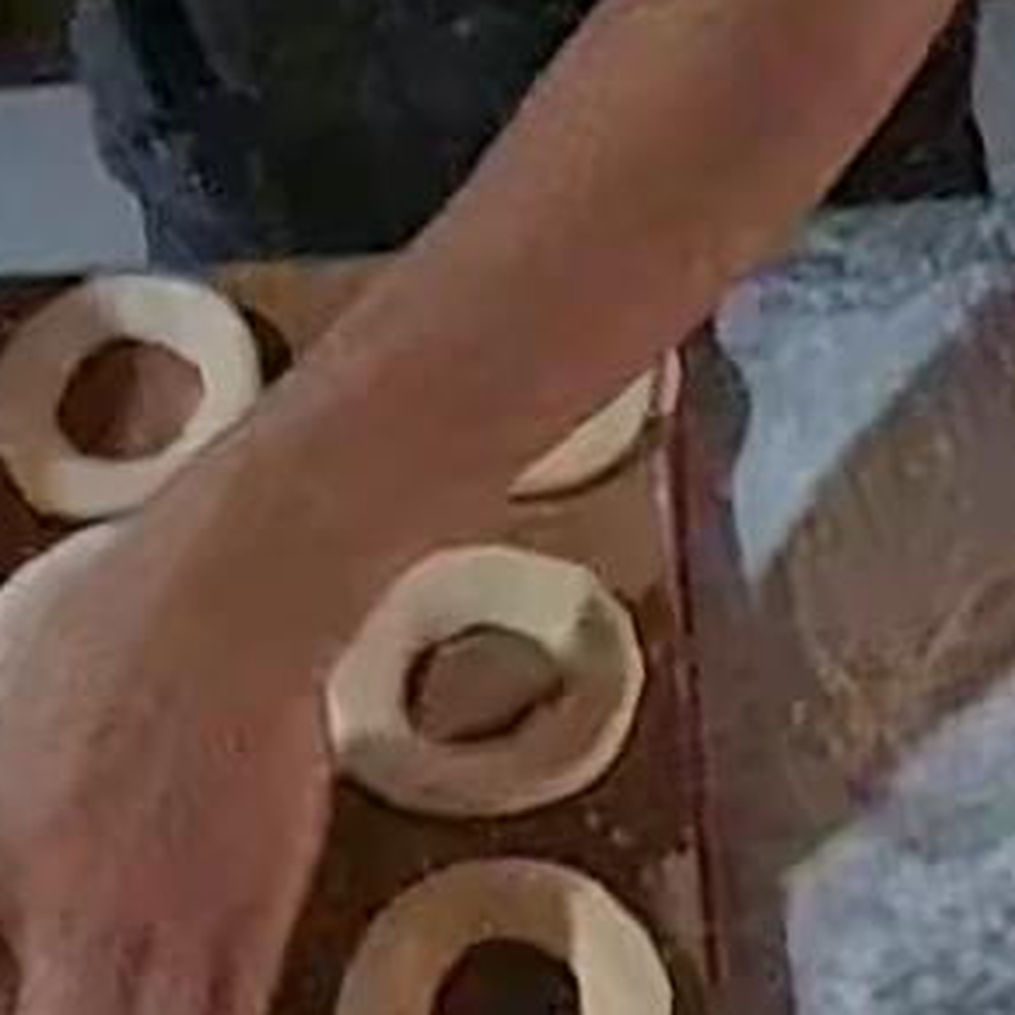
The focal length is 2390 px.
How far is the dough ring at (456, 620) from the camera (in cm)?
61.4
